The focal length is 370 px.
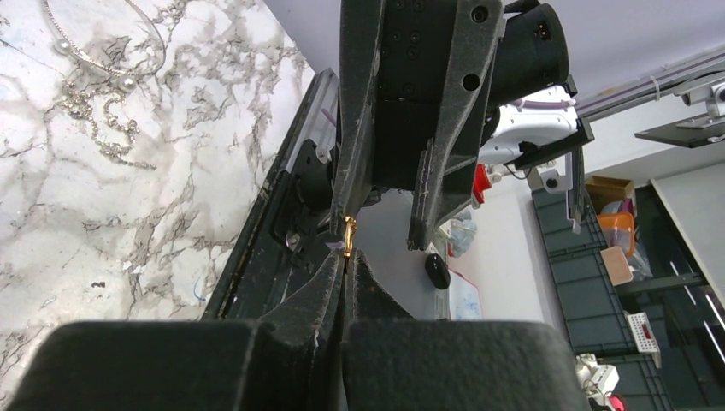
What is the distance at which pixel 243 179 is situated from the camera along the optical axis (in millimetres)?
453

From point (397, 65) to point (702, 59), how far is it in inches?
27.89

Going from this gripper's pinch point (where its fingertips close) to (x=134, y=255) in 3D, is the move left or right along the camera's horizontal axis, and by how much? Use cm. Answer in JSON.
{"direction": "left", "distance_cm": 19.2}

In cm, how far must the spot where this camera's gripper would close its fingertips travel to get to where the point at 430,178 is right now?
4.6

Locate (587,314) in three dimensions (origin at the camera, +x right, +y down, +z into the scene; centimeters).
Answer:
(125.3, 59.2, 207.5)

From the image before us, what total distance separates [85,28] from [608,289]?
2495 millimetres

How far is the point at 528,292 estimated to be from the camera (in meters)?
2.327

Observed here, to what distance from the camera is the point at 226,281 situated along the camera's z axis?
1.280ft

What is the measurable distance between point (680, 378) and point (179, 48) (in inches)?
113.47

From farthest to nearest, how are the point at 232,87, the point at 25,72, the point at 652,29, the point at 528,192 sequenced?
the point at 528,192 > the point at 652,29 > the point at 232,87 > the point at 25,72

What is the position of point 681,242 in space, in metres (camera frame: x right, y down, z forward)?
(2.134, 0.222, 2.472)

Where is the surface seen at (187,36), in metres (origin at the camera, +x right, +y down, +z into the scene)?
(-0.214, -0.208, 0.440)

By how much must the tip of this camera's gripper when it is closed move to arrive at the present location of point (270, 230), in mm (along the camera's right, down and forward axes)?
(-113, 7, 315)

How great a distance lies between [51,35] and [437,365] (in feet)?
1.371

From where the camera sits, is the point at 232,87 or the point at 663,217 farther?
the point at 663,217

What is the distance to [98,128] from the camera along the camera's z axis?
12.54 inches

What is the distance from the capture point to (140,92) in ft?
1.195

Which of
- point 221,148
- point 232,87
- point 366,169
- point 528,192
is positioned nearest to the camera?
point 366,169

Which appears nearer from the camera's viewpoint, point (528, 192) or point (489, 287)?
point (489, 287)

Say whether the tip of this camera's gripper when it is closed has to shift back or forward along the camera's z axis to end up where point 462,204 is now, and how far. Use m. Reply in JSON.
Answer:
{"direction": "forward", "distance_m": 0.048}

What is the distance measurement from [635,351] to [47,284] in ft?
7.991

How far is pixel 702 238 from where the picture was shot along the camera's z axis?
2413 millimetres

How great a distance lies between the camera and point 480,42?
0.555ft

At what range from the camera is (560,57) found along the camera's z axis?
0.244 meters

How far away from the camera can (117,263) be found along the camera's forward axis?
30.2cm

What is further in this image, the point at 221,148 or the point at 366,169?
the point at 221,148

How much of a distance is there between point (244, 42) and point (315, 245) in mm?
310
